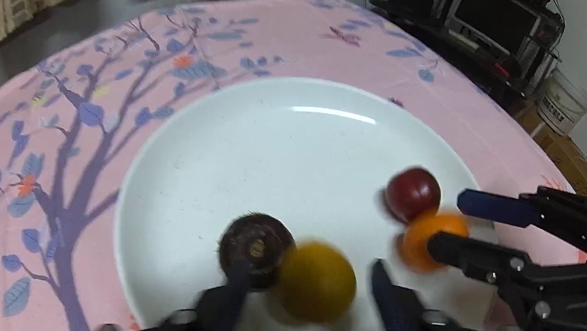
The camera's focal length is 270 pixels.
The plate located at <269, 138> lies at roughly 21.5cm from the camera.
Relative to the camera, the yellow fruit located at <317, 283> sits at a depth of 11.8cm.
Side to side, the width of the yellow fruit located at <317, 283> is about 3.8cm.
